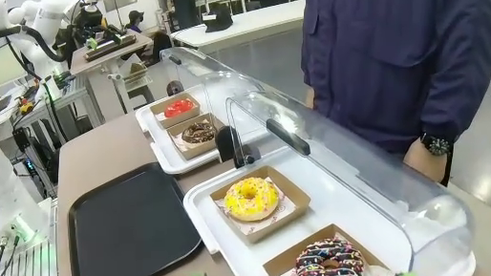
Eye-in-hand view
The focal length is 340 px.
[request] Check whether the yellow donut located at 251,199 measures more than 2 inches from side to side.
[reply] yes
